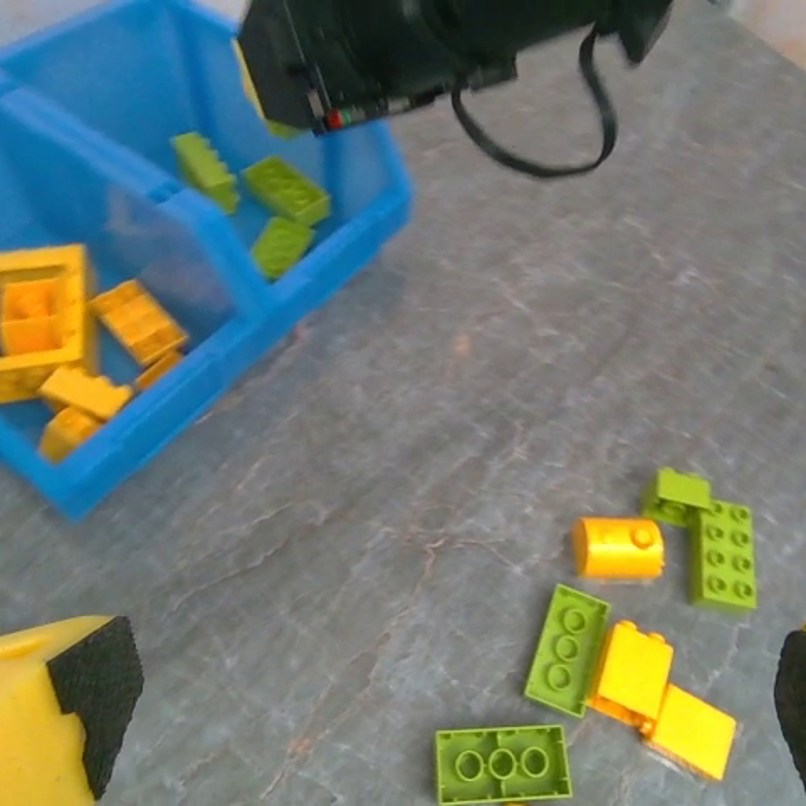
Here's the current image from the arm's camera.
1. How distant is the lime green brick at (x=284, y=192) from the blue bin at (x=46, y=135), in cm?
16.2
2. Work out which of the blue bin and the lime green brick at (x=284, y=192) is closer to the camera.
blue bin
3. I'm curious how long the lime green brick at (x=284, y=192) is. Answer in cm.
7.1
